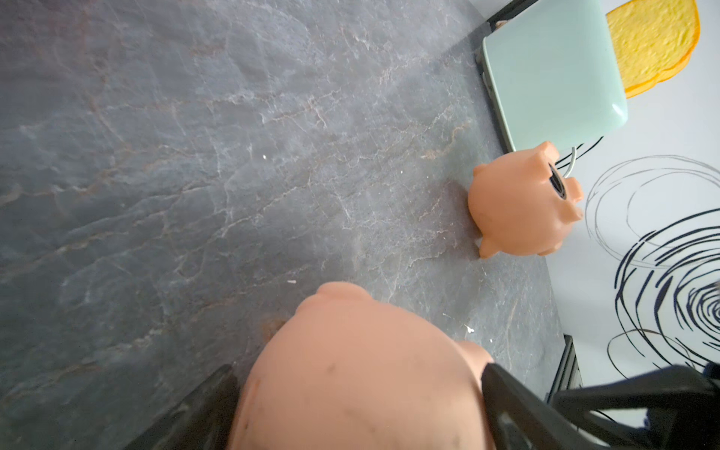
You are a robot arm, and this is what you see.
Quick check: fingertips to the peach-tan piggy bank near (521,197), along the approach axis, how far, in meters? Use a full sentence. The remaining forward travel before the fingers are even with the peach-tan piggy bank near (521,197) is 0.186 meters.
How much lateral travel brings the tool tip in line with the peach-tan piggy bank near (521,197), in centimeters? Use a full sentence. The TCP must translate sideways to align with the peach-tan piggy bank near (521,197), by 17.2 centimeters right.
